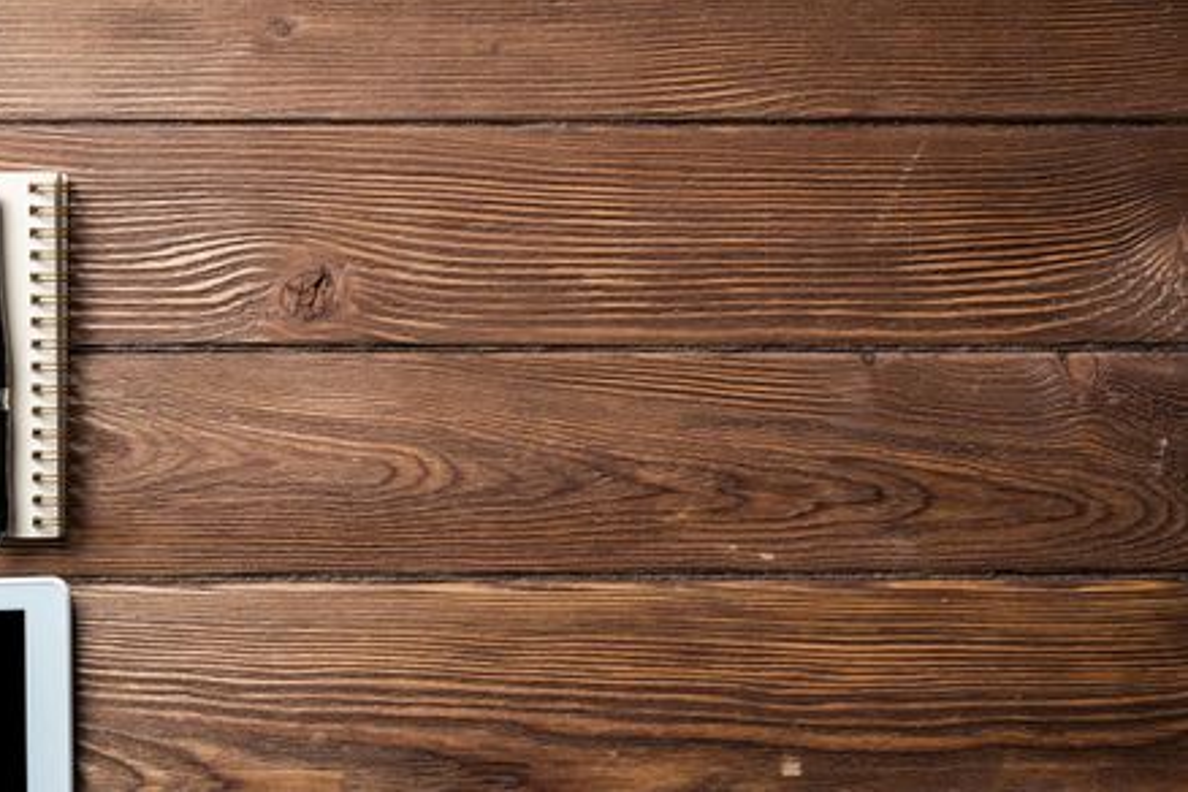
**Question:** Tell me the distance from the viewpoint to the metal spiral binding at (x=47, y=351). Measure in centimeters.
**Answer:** 92.0 cm

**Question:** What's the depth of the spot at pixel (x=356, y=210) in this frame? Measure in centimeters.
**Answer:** 93.3 cm

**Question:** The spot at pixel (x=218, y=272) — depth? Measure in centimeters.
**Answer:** 93.1 cm

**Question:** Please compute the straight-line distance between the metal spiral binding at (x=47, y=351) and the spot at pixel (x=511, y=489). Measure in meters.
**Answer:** 0.196 m

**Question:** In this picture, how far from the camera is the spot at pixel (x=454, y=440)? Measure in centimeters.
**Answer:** 93.6 cm

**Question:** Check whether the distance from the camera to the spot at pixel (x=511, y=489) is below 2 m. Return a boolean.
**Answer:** True

